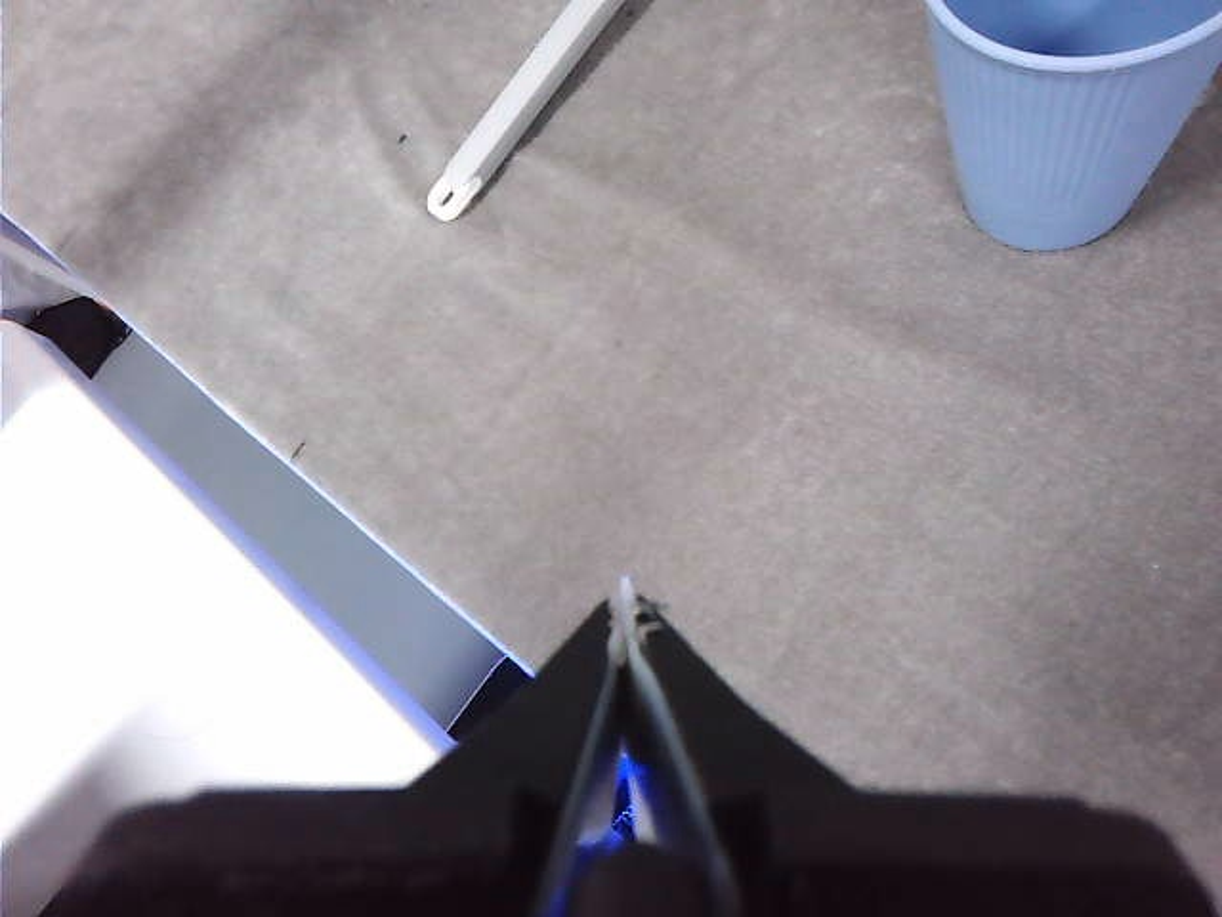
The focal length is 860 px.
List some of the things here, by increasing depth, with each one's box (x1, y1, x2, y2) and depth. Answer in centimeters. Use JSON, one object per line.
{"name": "blue plastic cup", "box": [926, 0, 1222, 250], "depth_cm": 22.0}
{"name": "white plastic handle", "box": [428, 0, 624, 222], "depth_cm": 38.3}

